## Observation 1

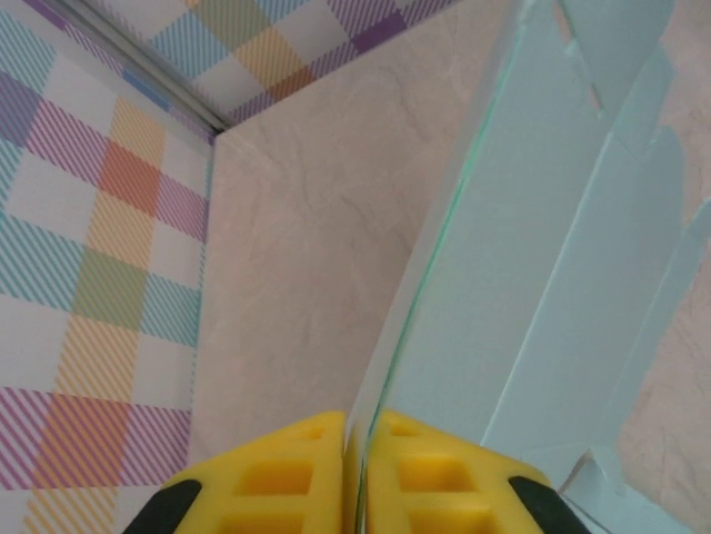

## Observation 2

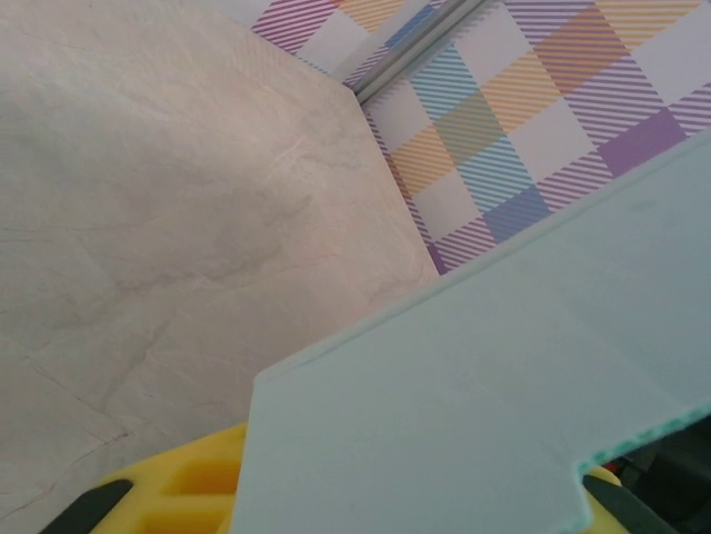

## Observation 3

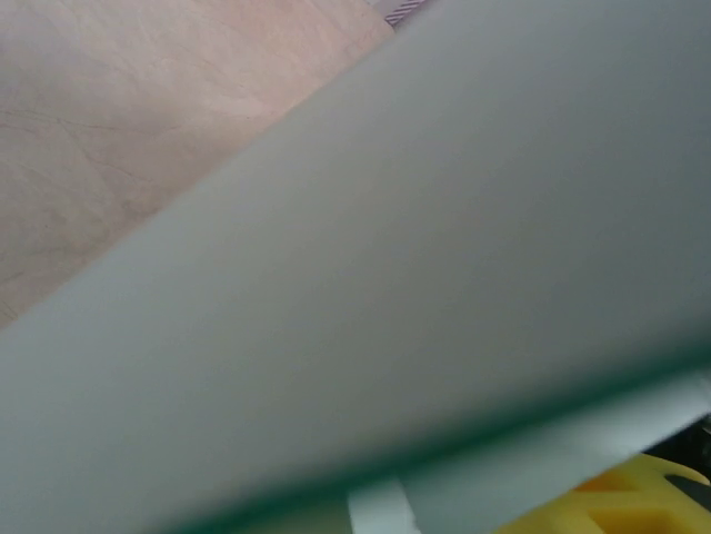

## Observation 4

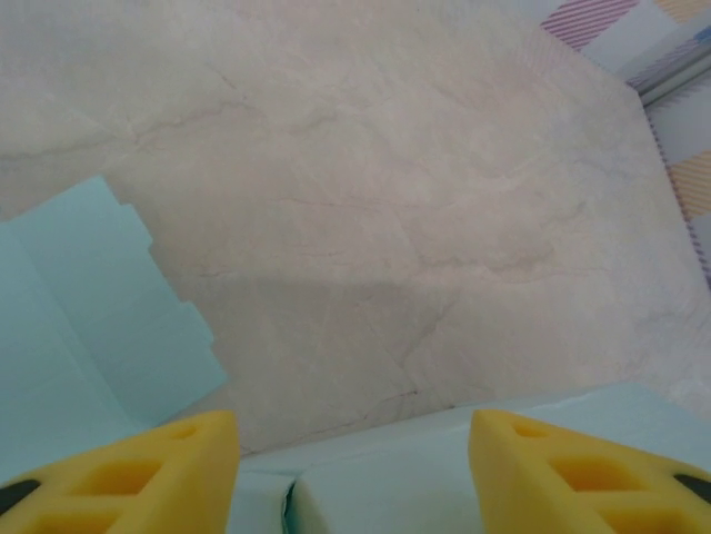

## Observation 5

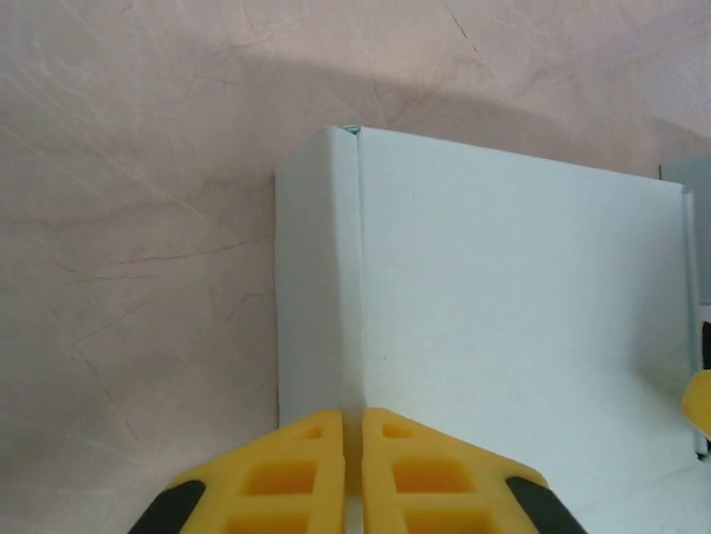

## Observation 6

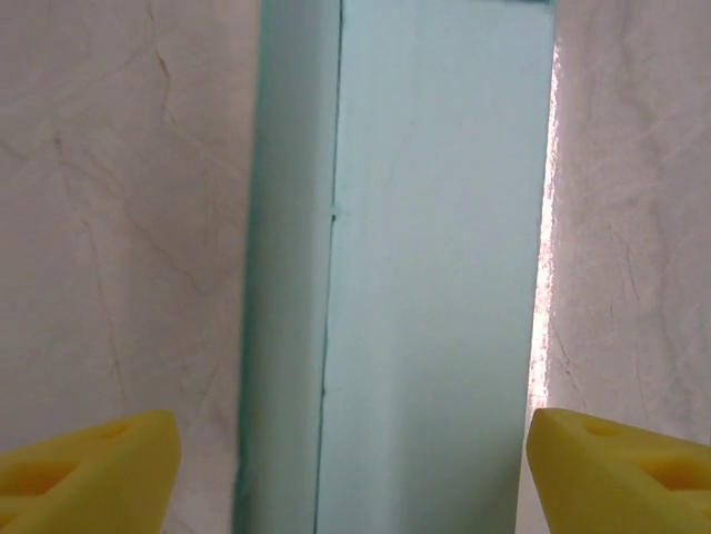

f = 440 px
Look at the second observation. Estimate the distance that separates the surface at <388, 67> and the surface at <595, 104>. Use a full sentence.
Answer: Measured in 3D, the distance from the surface at <388, 67> to the surface at <595, 104> is 32.0 cm.
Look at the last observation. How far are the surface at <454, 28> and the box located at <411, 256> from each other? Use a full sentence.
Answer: The distance from the surface at <454, 28> to the box located at <411, 256> is 4.1 cm.
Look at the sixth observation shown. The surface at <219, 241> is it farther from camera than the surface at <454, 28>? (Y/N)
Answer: Y
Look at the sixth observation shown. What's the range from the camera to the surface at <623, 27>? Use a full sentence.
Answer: The distance from the camera to the surface at <623, 27> is 17.6 cm.
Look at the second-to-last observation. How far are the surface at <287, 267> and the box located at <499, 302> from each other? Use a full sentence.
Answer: Measured point to point, the surface at <287, 267> and the box located at <499, 302> are 5.8 cm apart.
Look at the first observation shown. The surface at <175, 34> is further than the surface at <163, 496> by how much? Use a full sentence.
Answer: The surface at <175, 34> is farther from the camera than the surface at <163, 496> by 61.4 cm.
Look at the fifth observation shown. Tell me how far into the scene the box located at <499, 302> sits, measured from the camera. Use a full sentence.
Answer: The z-distance from the camera to the box located at <499, 302> is 11.8 cm.
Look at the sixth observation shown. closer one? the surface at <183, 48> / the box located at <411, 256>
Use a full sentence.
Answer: When the surface at <183, 48> and the box located at <411, 256> are compared by distance to the camera, the closer is the box located at <411, 256>.
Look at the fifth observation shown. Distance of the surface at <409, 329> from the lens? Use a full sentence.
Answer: The range from the camera to the surface at <409, 329> is 10.2 cm.
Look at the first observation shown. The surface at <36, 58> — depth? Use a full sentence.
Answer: The scene depth at the surface at <36, 58> is 54.8 cm.
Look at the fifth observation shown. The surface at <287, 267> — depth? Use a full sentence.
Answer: The surface at <287, 267> lies at roughly 11.8 cm from the camera.
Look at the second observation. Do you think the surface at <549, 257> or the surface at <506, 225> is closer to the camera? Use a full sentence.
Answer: When the surface at <549, 257> and the surface at <506, 225> are compared by distance to the camera, the closer is the surface at <549, 257>.
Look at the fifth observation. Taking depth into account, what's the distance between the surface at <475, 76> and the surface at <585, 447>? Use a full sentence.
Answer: The direct distance between the surface at <475, 76> and the surface at <585, 447> works out to 15.0 cm.
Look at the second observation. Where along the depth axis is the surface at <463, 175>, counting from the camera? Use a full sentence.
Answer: The range from the camera to the surface at <463, 175> is 68.8 cm.
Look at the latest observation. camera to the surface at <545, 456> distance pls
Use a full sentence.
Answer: Measured from the camera, the surface at <545, 456> is 8.6 cm away.
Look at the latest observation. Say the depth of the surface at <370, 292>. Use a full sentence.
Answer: The surface at <370, 292> lies at roughly 7.7 cm from the camera.
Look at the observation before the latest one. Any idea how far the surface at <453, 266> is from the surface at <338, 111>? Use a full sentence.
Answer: Measured in 3D, the distance from the surface at <453, 266> to the surface at <338, 111> is 6.8 cm.
